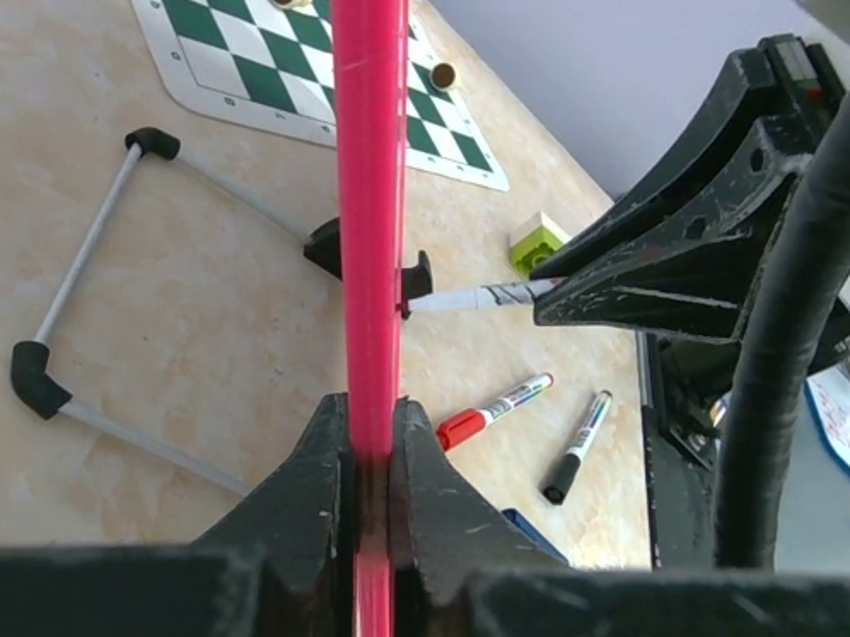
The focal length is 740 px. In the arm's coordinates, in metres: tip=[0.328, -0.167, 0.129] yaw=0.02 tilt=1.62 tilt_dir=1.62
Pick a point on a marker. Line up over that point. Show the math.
Marker: at (471, 420)
Spot straight below the gripper: (129, 604)
Error right in the image ≈ 0.155 m
Error up in the image ≈ 0.135 m
Image right, in the arm's axes = (cos(yaw), sin(yaw)) = (cos(0.02), sin(0.02)) = (1.000, 0.020)
Image up, in the arm's axes = (-sin(yaw), cos(yaw)) = (-0.020, 1.000)
Move = error right × image right + error up × image up = 0.155 × (1.000, 0.020) + 0.135 × (-0.020, 1.000) = (0.152, 0.138) m
Goal = tip + move = (0.328, -0.167) + (0.152, 0.138) = (0.480, -0.029) m
Length of the move = √(0.152² + 0.138²) = 0.205 m
Lined up already (within 0.02 m)? 0.205 ≥ 0.02, so no
